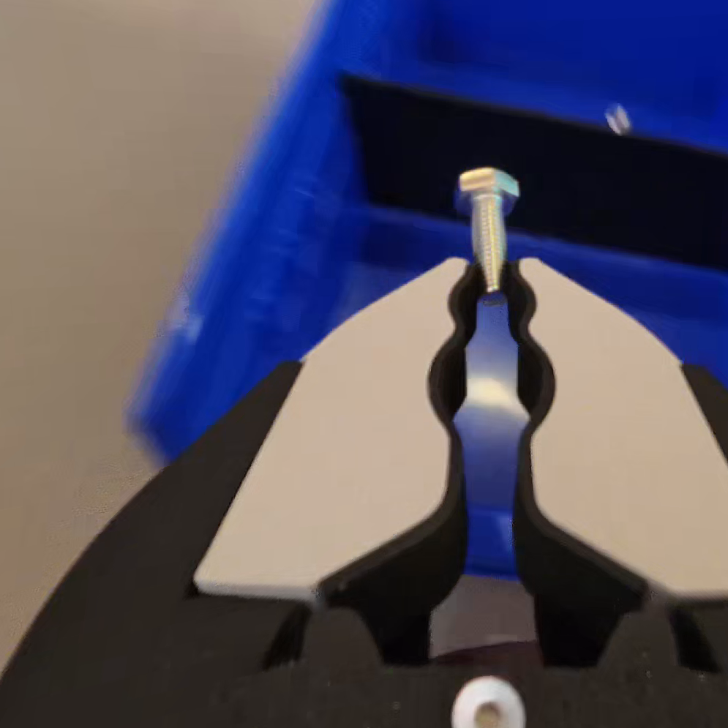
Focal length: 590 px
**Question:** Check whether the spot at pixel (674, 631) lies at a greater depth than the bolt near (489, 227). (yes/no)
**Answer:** no

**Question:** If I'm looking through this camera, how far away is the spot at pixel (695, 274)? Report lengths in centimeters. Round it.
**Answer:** 26

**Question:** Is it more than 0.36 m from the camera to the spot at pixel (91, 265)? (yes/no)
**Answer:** no

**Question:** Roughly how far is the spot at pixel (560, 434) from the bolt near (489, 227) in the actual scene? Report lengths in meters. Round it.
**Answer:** 0.06

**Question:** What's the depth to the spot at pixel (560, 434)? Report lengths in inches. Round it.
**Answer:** 3

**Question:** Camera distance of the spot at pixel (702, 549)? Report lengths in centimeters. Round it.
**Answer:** 6

